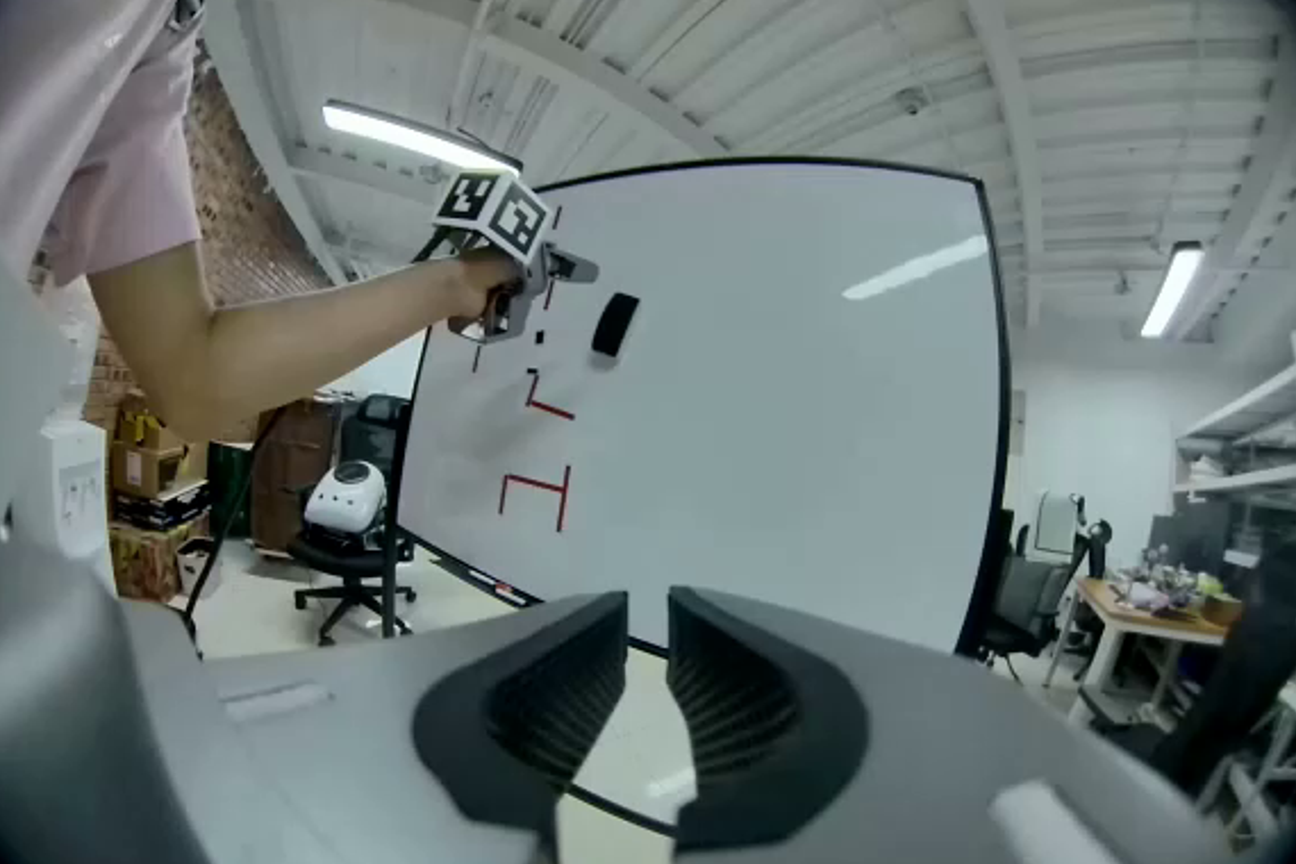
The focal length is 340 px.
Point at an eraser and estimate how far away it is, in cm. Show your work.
Position in the image: (615, 321)
Edge pixels: (601, 355), (625, 294)
Size in the image = √((625 − 601)² + (355 − 294)²) = 66 px
Actual size ≈ 11.9 cm
Distance = focal length × actual size ÷ size in the image = 340 × 11.9 ÷ 66 = 61.3 cm
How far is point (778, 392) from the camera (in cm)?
48.9
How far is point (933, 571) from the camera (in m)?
0.378
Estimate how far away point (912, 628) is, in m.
0.374
